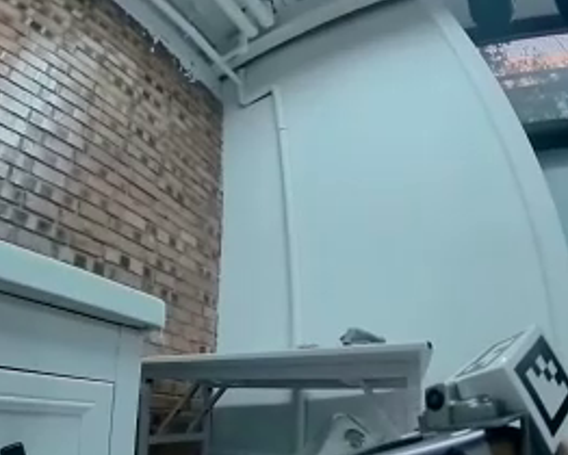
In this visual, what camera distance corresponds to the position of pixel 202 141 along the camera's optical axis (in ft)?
5.544

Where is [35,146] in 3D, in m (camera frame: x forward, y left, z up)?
(0.833, 0.705, 0.300)

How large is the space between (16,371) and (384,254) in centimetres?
119.1

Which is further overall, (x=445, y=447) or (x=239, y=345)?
(x=239, y=345)

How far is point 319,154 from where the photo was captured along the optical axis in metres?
1.562

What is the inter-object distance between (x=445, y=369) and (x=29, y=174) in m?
1.396

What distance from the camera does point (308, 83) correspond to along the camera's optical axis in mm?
1798

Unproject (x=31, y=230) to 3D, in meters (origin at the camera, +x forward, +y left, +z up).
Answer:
(0.738, 0.671, 0.036)

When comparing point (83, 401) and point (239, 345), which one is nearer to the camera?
point (83, 401)

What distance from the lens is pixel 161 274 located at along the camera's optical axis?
115.0 centimetres

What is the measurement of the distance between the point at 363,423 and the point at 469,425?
0.575 metres

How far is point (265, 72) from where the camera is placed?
1976 millimetres

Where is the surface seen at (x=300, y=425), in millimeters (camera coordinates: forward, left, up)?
(1018, -93, -664)

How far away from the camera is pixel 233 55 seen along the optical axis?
192.7 cm

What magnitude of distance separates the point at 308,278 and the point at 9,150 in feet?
3.649

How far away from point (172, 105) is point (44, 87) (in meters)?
0.678

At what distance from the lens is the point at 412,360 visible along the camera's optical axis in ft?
1.925

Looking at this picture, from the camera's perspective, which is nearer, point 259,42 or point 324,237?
point 324,237

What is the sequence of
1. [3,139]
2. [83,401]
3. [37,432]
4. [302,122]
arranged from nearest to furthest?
[37,432], [83,401], [3,139], [302,122]

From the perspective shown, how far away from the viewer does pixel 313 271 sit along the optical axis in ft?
4.328

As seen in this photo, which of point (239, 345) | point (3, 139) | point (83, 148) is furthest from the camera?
point (239, 345)

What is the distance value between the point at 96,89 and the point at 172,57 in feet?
2.232

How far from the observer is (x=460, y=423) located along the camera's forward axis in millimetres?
207
